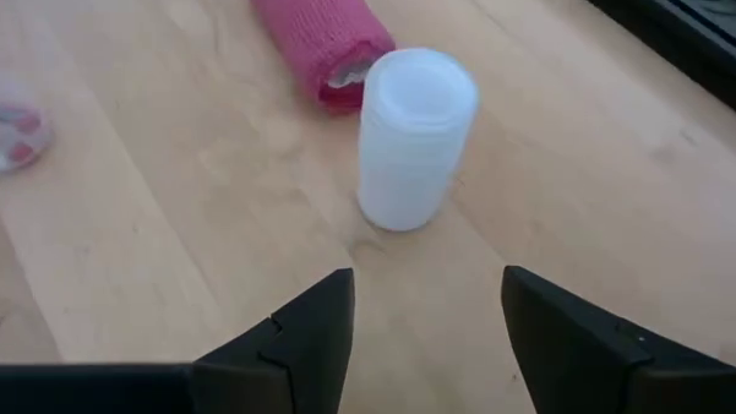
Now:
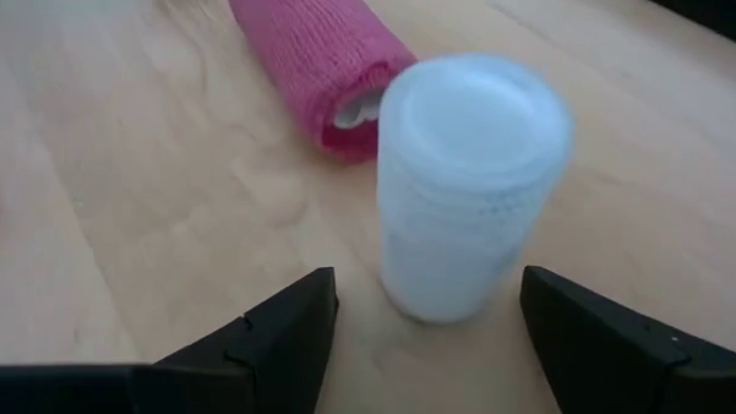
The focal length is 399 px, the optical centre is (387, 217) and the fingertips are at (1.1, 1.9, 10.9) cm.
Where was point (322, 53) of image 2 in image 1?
[322, 29]
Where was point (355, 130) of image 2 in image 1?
[343, 90]
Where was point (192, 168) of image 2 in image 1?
[214, 113]
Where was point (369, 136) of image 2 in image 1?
[354, 96]
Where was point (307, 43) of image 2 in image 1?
[311, 21]
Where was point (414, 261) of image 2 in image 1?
[383, 186]
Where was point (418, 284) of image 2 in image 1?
[385, 204]
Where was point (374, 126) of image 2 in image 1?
[359, 90]
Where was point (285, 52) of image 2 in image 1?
[292, 26]
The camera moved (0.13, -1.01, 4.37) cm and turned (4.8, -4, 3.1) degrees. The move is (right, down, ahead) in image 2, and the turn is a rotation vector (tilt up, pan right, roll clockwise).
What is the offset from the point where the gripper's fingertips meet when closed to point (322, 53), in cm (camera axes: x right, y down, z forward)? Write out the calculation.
Same point in image 1: (322, 29)
Lens distortion: small
Corrected for the turn = (322, 29) rotated by (-4.8, 4, -3.1) degrees = (343, 73)
Shift in x = 343 − 322 = 21 px
Pixels from centre = 343 − 387 = -44 px
Depth = (focal length × move right − pixels from centre × move ahead) / shift = (399 × 0.13 − (-44) × 4.37) / 21 = (51.87 − (-192.28)) / 21 = 244.15 / 21 = 11.6 cm
Right of the camera = (x − centre x) × depth / focal length = (322 − 387) × 11.6 / 399 = -1.9 cm
Down from the camera = (y − centre y) × depth / focal length = (53 − 217) × 11.6 / 399 = -4.8 cm
Offset = (right, down, depth) − fingertips = (-1.9, -4.8, 11.6) − (1.1, 1.9, 10.9) = (-3.0, -6.7, 0.7) cm
Between the fingers? no
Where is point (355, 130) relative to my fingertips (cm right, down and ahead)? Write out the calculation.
Same point in image 1: (343, 90)
Lens distortion: small, but the parallax is too slight for a reliable depth
Estimated depth ≈ 12.7 cm
Right of the camera = (x − centre x) × depth / focal length = (355 − 387) × 12.7 / 399 = -1.0 cm
Down from the camera = (y − centre y) × depth / focal length = (130 − 217) × 12.7 / 399 = -2.8 cm
Offset = (right, down, depth) − fingertips = (-1.0, -2.8, 12.7) − (1.1, 1.9, 10.9) = (-2.1, -4.7, 1.8) cm
Between the fingers? no
